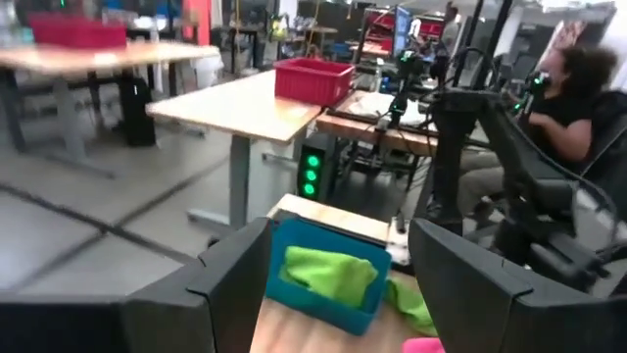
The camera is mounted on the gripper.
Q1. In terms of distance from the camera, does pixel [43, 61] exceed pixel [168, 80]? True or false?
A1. False.

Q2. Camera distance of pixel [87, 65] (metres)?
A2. 2.20 metres.

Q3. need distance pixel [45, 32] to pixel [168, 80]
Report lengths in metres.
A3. 1.21 metres.

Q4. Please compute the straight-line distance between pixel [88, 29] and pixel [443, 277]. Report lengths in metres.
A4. 3.36 metres.

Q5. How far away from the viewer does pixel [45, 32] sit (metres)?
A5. 2.51 metres.

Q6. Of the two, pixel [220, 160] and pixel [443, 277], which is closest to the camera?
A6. Pixel [443, 277].

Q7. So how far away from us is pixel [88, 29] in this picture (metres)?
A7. 2.56 metres.

